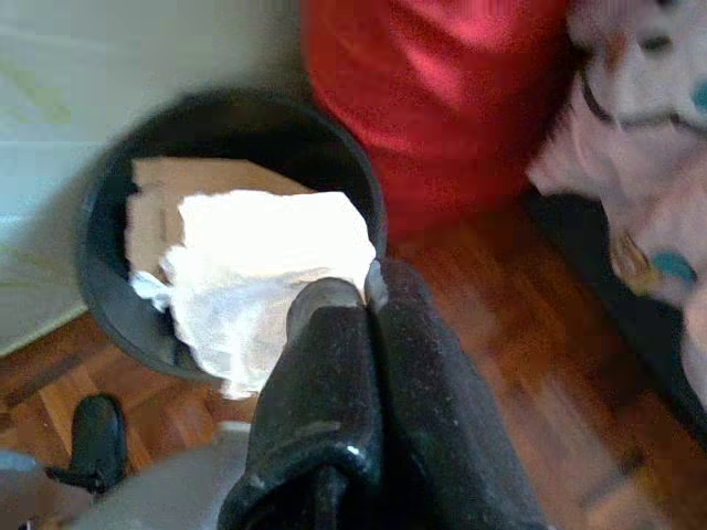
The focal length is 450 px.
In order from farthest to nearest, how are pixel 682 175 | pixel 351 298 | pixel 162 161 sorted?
1. pixel 162 161
2. pixel 682 175
3. pixel 351 298

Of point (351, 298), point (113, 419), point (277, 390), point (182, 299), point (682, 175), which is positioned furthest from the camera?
point (113, 419)

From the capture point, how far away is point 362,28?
0.350 metres

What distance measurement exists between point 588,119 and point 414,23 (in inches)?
8.33

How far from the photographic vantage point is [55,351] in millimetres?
680

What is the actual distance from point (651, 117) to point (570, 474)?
19.99 inches

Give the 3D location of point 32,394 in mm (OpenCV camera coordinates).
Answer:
(-484, 201, 671)

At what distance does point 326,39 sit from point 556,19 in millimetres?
215

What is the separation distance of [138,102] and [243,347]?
0.399 metres

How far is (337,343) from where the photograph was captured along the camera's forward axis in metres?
0.063

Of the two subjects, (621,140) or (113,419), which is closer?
(621,140)

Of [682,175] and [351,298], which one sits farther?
[682,175]

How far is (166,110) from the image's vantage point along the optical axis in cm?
45.6

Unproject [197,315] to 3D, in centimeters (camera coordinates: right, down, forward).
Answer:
(-4.0, 1.4, 11.5)

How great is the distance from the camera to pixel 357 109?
1.439 ft

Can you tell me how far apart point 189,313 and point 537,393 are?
667 millimetres

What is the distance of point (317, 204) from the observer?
0.381ft

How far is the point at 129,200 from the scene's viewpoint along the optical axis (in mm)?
457

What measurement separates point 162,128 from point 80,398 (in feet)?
1.492

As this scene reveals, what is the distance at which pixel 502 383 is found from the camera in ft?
2.196

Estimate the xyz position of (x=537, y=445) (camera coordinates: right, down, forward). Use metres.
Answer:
(0.274, 0.272, 0.652)

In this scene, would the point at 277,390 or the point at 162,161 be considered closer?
the point at 277,390

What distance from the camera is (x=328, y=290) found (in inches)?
3.38
